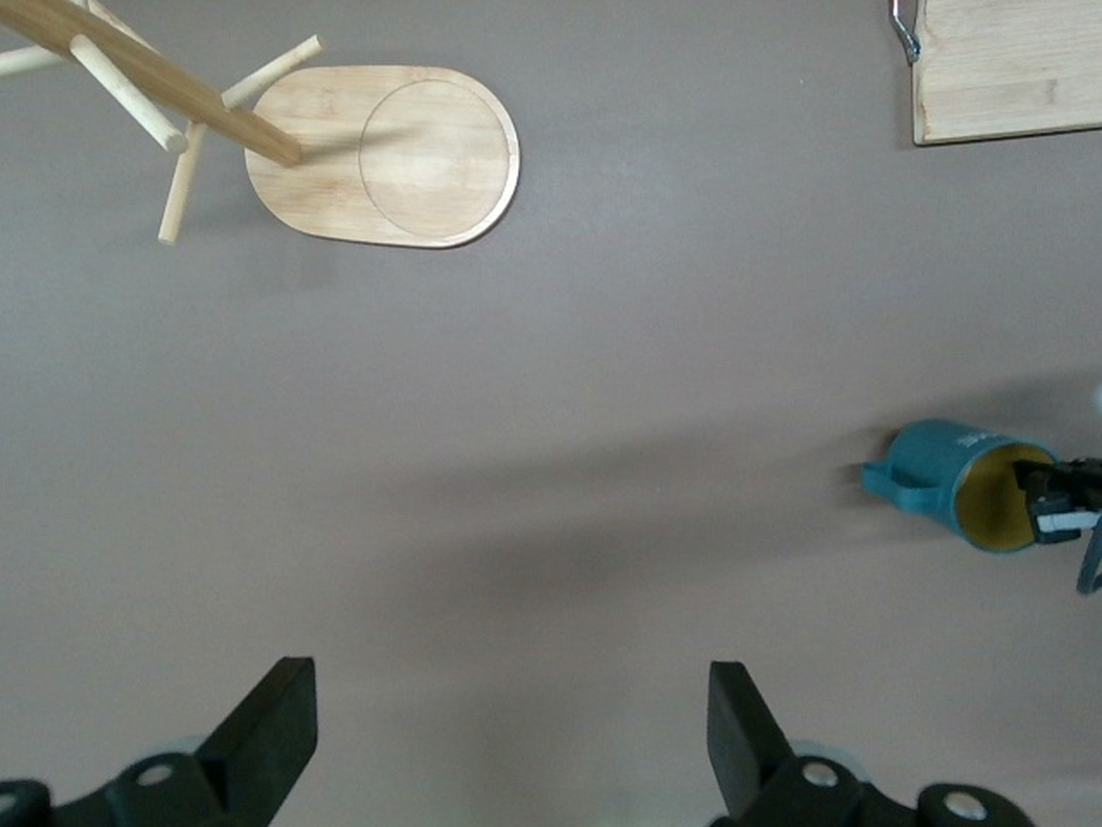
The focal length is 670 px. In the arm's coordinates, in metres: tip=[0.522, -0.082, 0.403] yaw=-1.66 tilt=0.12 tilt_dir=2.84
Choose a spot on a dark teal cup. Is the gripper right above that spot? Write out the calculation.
Dark teal cup: at (947, 472)
Spot straight below the gripper: (555, 397)
Error right in the picture: about 0.274 m
Error up in the picture: about -0.040 m
Picture right, in the arm's axes = (cos(yaw), sin(yaw)) = (cos(-1.66), sin(-1.66)) = (-0.089, -0.996)
Picture up, in the arm's axes = (-sin(yaw), cos(yaw)) = (0.996, -0.089)
Move = error right * picture right + error up * picture up = 0.274 * (-0.089, -0.996) + (-0.040) * (0.996, -0.089) = (-0.064, -0.269) m
Target = tip + move = (0.522, -0.082) + (-0.064, -0.269) = (0.458, -0.351) m
Distance to move = sqrt((-0.064)^2 + (-0.269)^2) = 0.277 m
Lined up (within 0.02 m)? 0.277 >= 0.02, so no
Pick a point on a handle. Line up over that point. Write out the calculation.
Handle: at (908, 498)
Spot straight below the gripper: (555, 397)
Error right in the picture: about 0.260 m
Error up in the picture: about -0.066 m
Picture right, in the arm's axes = (cos(yaw), sin(yaw)) = (cos(-1.66), sin(-1.66)) = (-0.089, -0.996)
Picture up, in the arm's axes = (-sin(yaw), cos(yaw)) = (0.996, -0.089)
Move = error right * picture right + error up * picture up = 0.260 * (-0.089, -0.996) + (-0.066) * (0.996, -0.089) = (-0.089, -0.253) m
Target = tip + move = (0.522, -0.082) + (-0.089, -0.253) = (0.433, -0.335) m
Distance to move = sqrt((-0.089)^2 + (-0.253)^2) = 0.268 m
Already lined up (within 0.02 m)? 0.268 >= 0.02, so no
